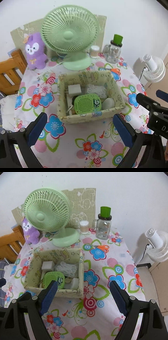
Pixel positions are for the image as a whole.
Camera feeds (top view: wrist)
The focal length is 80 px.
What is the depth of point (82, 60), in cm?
43.6
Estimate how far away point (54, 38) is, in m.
0.23
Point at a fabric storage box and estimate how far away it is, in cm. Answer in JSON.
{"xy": [88, 118], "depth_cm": 20.8}
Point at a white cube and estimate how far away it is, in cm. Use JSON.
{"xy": [74, 89], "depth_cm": 28.9}
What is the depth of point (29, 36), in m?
0.31
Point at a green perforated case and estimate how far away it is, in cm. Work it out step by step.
Position in the image: (87, 104)
Opposite edges: (73, 106), (101, 101)
Span in the image = √((101 − 73)² + (106 − 101)²) = 28 px
Actual span ≈ 9.4 cm
Distance = focal length × actual span ÷ span in the image = 80 × 9.4 ÷ 28 = 26.9 cm
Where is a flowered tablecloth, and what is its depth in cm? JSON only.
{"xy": [68, 143], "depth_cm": 23.3}
